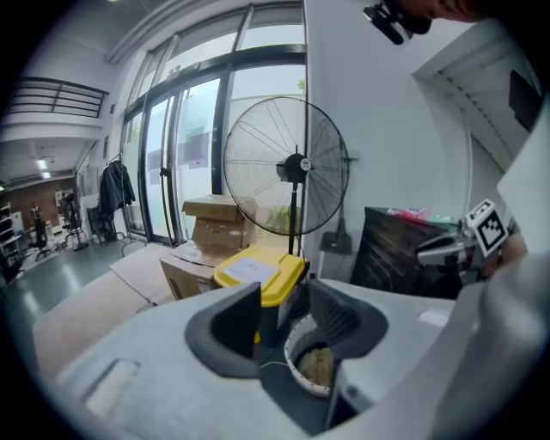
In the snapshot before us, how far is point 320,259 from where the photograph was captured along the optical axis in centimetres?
95.6

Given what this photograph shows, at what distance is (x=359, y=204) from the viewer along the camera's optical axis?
1002 millimetres

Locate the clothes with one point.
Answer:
[315,365]

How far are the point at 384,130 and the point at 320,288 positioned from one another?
1.395m

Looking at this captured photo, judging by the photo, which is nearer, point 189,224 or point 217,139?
point 217,139

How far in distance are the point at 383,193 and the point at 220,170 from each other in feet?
5.373

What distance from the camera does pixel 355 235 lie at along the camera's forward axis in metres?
1.068

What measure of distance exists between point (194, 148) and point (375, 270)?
209.3 cm

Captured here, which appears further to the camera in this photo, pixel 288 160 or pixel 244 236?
pixel 244 236

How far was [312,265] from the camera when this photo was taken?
1147 mm

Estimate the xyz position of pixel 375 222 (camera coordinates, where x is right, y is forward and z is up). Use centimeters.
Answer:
(54.8, 63.5, -2.0)

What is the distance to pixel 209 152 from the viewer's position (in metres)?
1.318

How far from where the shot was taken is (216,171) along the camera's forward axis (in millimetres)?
1324

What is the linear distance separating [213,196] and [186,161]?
77.3 centimetres

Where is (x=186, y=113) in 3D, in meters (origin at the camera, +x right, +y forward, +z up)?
(-1.246, 1.219, 1.417)

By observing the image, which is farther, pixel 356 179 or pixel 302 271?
pixel 356 179

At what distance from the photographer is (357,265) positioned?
82.9 centimetres

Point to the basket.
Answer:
(296, 378)

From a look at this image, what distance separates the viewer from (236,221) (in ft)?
3.077
